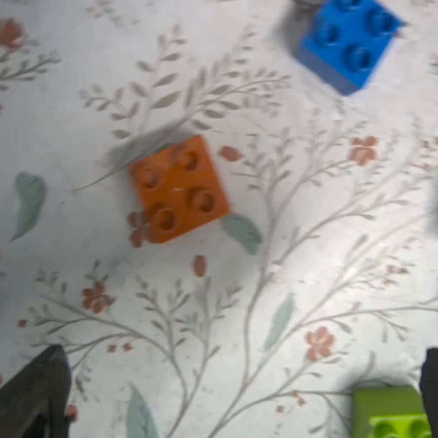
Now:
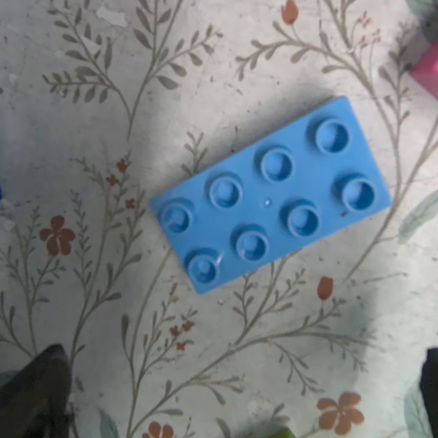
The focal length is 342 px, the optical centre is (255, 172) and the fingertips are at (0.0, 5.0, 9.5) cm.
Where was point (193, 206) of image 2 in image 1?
out of view
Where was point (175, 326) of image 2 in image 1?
[392, 266]
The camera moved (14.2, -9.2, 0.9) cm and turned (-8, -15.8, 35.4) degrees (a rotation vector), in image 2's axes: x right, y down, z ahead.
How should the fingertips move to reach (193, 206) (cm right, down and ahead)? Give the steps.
Match in image 1: out of view, so can't triangulate
Estimated depth: about 9.9 cm
Right of the camera = (x - centre x) * depth / focal length = (193 - 255) * 9.9 / 342 = -1.8 cm
Down from the camera = (y - centre y) * depth / focal length = (206 - 172) * 9.9 / 342 = 1.0 cm
Offset = (right, down, depth) - fingertips = (-1.8, 1.0, 9.9) - (0.0, 5.0, 9.5) = (-1.8, -4.0, 0.4) cm
Would closing now pinch that exact spot? no
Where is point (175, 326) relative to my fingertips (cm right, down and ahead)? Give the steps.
Match in image 1: (392, 266)
Lens distortion: small
With the camera's turn undone = (392, 266) rotated by (8, 15.8, -35.4) degrees = (532, 88)
Shift in x = 532 - 175 = 357 px
Pixels from centre = 532 - 255 = 277 px
Depth = (focal length * move right - pixels from centre * move ahead) / shift = (342 * 14.2 - 277 * 0.9) / 357 = (4856.4 - 249.3) / 357 = 4607.1 / 357 = 12.9 cm
Right of the camera: about -3.0 cm
Down from the camera: about 5.5 cm
Offset = (right, down, depth) - fingertips = (-3.0, 5.5, 12.9) - (0.0, 5.0, 9.5) = (-3.0, 0.5, 3.4) cm
Would closing now pinch that exact spot? no
